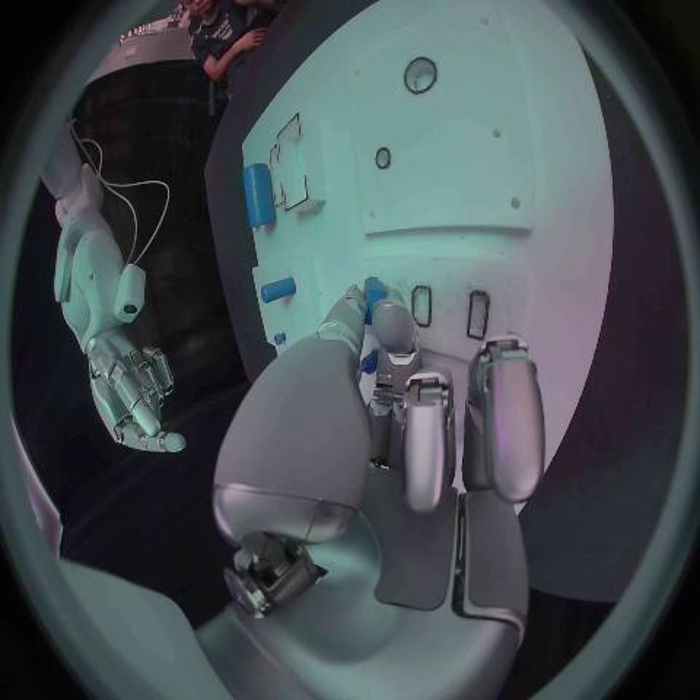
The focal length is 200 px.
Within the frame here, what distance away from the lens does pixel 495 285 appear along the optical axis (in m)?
0.090

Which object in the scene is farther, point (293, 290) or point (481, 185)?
point (293, 290)

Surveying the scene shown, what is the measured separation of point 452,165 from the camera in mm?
81

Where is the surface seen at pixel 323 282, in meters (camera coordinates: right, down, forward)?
(-0.030, -0.054, 0.191)

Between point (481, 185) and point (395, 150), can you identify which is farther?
point (395, 150)

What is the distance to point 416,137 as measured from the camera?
0.287ft

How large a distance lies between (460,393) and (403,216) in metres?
0.106

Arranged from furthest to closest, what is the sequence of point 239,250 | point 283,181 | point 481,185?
point 239,250, point 283,181, point 481,185

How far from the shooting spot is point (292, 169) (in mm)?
146

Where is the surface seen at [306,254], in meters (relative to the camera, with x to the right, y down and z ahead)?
(-0.048, -0.079, 0.193)

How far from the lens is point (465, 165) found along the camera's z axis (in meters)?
0.077

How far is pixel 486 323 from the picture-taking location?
99mm

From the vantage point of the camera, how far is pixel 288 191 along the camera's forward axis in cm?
15.7

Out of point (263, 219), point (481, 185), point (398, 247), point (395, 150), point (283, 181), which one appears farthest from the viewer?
point (263, 219)

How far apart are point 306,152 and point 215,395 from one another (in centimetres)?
114.9

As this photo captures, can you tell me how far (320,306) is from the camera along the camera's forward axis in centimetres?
20.5

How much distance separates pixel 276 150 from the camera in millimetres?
155

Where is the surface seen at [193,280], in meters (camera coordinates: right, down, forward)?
(-0.782, -0.269, 0.753)

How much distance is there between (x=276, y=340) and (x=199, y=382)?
0.978 meters

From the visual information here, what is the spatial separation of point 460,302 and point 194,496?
87.4cm

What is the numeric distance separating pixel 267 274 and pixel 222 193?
0.266 meters

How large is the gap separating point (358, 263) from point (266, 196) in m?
0.138

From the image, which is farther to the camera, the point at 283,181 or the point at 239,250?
the point at 239,250
